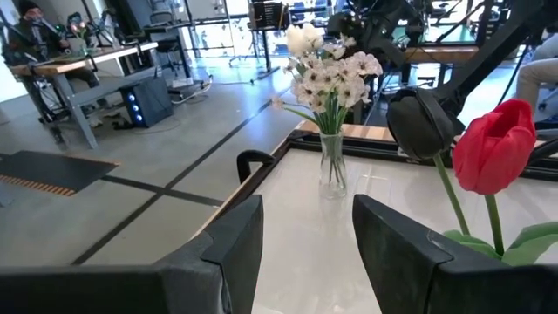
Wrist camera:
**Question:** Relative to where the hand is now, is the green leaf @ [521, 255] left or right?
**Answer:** Confirmed: right.

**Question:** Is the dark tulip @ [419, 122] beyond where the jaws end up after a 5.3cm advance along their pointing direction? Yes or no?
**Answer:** Yes

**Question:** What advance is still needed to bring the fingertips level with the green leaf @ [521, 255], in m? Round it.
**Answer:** 0.02m.

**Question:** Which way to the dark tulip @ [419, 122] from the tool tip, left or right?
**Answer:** The dark tulip @ [419, 122]? right.

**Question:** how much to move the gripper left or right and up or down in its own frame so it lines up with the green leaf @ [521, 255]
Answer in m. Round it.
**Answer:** Move the gripper 0.11m right and 0.04m down.

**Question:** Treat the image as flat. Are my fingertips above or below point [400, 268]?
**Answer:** The fingertips appear above point [400, 268] in the image.

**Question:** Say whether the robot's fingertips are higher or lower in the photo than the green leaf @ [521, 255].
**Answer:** In the photo, the robot's fingertips appear higher than the green leaf @ [521, 255].

